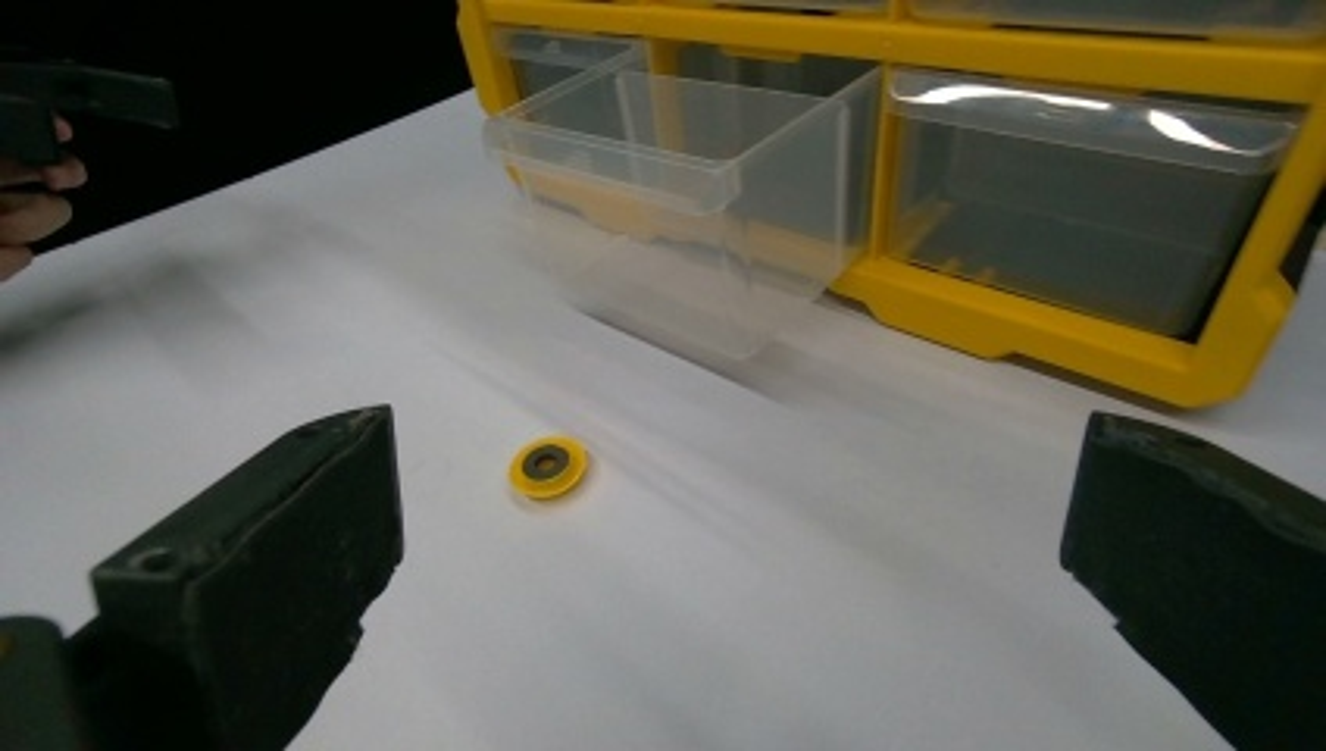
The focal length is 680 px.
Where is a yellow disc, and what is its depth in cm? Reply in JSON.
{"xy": [548, 464], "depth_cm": 25.9}
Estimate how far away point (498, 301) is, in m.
0.357
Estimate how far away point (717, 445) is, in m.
0.257
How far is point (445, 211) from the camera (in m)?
0.453
